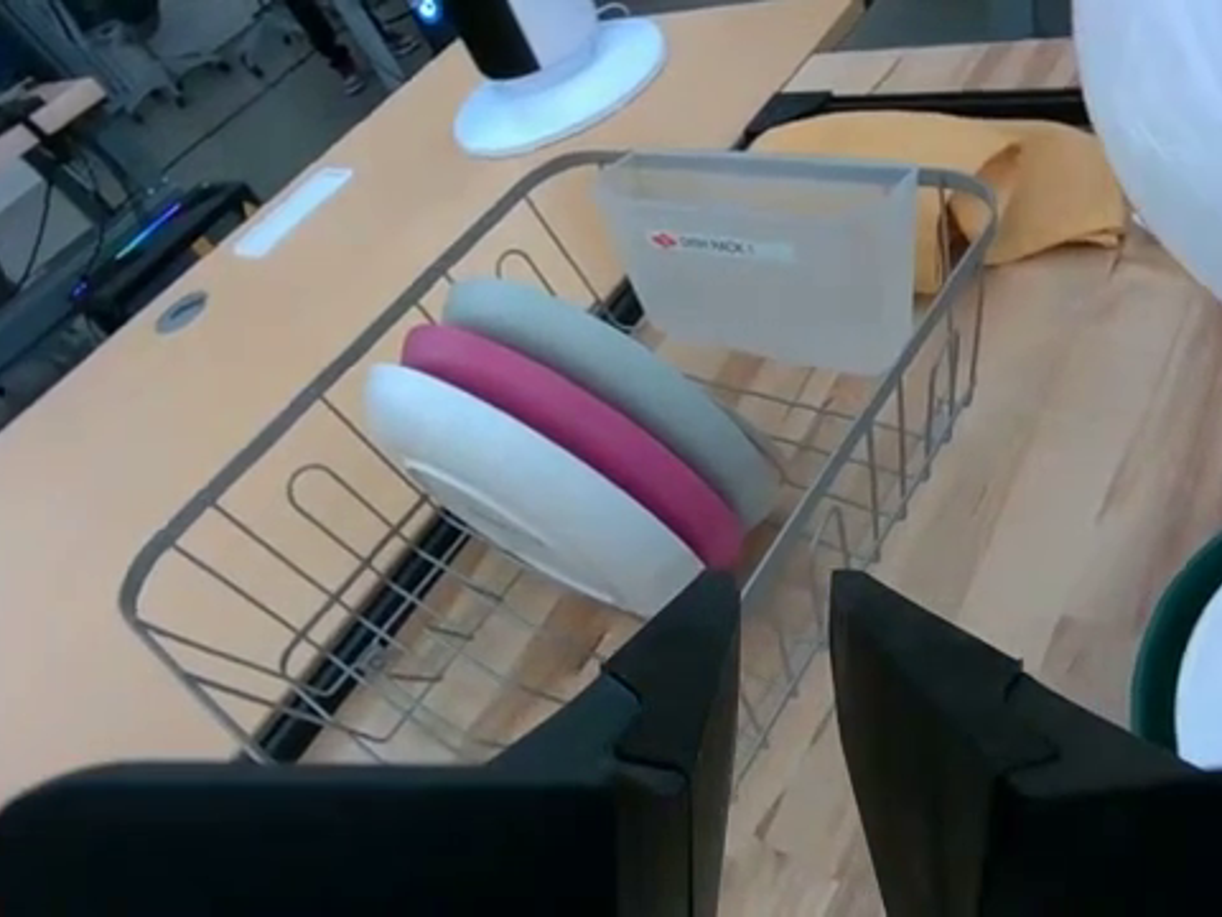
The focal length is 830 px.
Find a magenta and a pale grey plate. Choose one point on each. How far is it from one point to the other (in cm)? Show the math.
Magenta: at (584, 434), depth ≈ 33.3 cm
Pale grey plate: at (625, 383), depth ≈ 34.5 cm
Gap in the image plane ≈ 2.6 cm
Depth gap = 34.5 − 33.3 = 1.2 cm
Distance = √(gap in the image plane² + depth gap²) = √(2.6² + 1.2²) = 2.9 cm
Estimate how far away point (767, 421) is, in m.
0.529
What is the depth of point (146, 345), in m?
0.989
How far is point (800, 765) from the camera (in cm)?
38.6
